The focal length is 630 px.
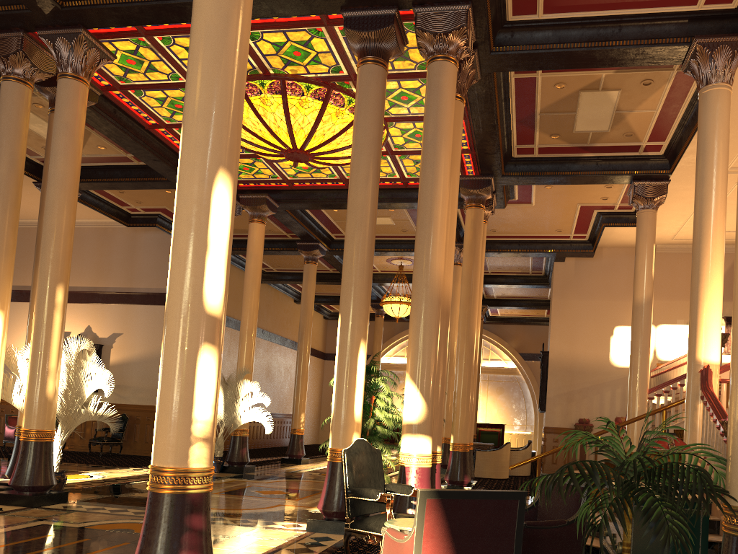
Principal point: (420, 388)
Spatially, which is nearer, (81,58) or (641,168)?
(81,58)

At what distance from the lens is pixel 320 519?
22.6 ft

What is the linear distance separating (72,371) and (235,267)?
12.9 meters

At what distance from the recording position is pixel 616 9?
24.1 feet

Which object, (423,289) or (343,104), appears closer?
(423,289)

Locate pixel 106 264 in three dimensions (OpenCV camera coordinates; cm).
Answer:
(-855, -339, 1707)

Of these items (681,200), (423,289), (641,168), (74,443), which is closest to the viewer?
(423,289)

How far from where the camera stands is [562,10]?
741 cm

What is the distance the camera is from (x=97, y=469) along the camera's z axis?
1236cm

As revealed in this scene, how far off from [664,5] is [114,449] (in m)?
15.6

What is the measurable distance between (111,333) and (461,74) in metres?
12.9

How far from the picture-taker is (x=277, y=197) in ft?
45.1

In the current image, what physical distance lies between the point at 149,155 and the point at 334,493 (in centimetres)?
826

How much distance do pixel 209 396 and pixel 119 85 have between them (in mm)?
8315

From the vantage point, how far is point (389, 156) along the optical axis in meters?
11.7

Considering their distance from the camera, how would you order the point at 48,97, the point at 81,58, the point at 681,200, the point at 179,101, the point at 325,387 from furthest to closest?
1. the point at 325,387
2. the point at 681,200
3. the point at 179,101
4. the point at 48,97
5. the point at 81,58

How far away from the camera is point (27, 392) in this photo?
7.69 meters

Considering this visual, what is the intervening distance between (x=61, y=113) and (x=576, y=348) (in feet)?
42.7

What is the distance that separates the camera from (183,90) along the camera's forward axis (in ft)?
31.8

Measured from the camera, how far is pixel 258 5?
23.4ft

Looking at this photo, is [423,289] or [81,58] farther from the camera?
[81,58]

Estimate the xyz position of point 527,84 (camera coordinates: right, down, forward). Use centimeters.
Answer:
(152, -439, 905)

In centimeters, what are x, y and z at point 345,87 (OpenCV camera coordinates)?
(-115, -449, 936)
